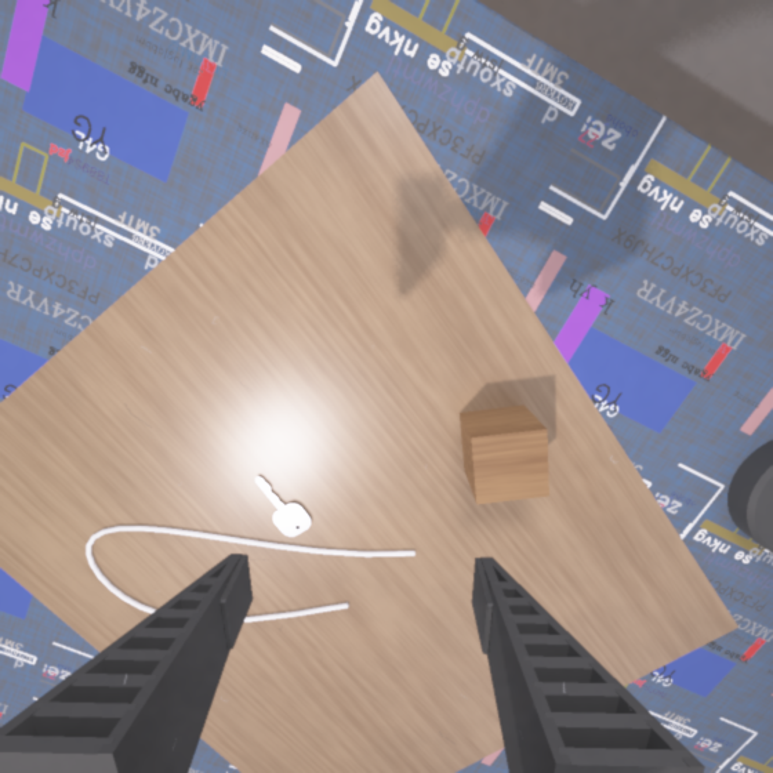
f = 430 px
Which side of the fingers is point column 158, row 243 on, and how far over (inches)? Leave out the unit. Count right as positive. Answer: -5
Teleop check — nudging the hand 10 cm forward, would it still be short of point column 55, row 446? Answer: Yes.
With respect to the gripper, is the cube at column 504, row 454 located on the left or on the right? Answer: right
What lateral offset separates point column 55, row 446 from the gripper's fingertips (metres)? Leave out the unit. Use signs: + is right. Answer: -0.23
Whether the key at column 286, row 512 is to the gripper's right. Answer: No.
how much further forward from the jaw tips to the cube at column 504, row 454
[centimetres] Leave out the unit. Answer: 12
